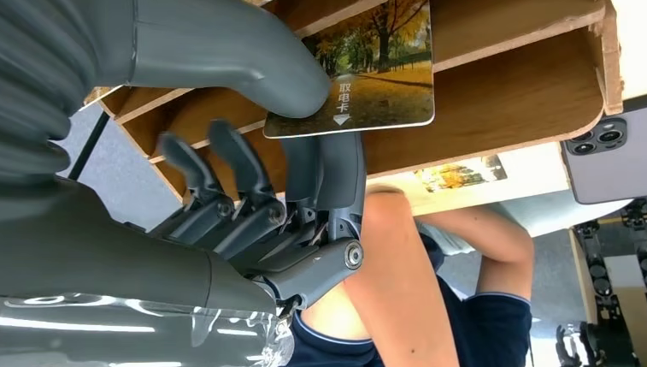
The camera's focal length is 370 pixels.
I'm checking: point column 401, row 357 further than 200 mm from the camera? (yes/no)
Yes.
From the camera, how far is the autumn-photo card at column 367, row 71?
123 mm.
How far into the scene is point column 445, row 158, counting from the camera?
134 mm.
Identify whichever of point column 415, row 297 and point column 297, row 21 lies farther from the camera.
Point column 415, row 297.
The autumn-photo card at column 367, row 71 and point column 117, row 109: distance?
122 mm.
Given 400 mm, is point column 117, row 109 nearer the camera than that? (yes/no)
Yes.
